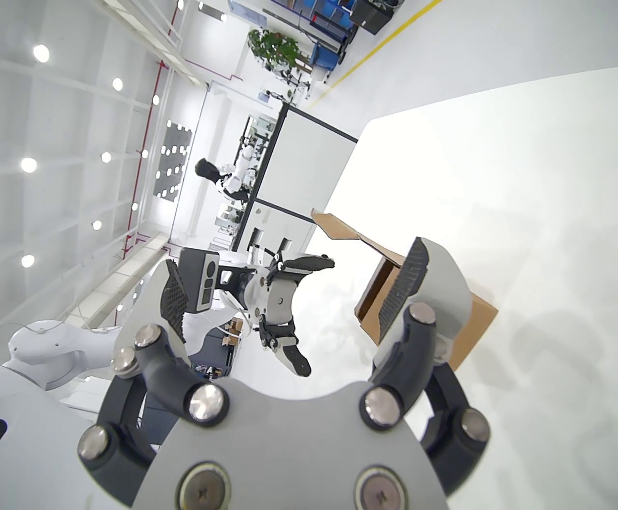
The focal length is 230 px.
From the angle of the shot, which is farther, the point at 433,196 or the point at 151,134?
the point at 151,134

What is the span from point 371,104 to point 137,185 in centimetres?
576.2

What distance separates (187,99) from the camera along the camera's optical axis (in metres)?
5.44

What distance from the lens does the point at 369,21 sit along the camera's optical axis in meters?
2.71

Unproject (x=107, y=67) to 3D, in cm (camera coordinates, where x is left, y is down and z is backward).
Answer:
(322.9, -307.6, -363.5)

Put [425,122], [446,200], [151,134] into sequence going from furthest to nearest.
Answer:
[151,134]
[425,122]
[446,200]

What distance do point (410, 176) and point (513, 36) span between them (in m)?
1.40

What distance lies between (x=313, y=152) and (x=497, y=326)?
0.82 m

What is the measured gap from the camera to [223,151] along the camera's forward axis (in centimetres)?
591.9

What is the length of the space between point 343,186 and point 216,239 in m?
6.28

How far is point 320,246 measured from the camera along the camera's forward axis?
0.66 metres

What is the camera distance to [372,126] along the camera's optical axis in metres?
0.57

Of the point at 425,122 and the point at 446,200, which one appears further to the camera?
the point at 425,122

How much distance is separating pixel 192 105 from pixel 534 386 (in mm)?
6994

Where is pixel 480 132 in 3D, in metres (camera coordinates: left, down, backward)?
(-0.222, -0.142, -0.264)

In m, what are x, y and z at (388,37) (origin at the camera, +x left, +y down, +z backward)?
(-1.049, -2.432, -2.488)

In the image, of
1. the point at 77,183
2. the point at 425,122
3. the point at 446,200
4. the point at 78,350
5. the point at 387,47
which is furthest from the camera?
the point at 77,183

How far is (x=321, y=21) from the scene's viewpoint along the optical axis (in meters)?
3.87

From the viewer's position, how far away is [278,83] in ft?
17.36

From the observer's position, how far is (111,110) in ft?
13.61

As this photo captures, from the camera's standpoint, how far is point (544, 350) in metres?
0.15

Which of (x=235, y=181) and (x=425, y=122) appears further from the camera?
(x=235, y=181)

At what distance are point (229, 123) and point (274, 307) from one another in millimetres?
6474
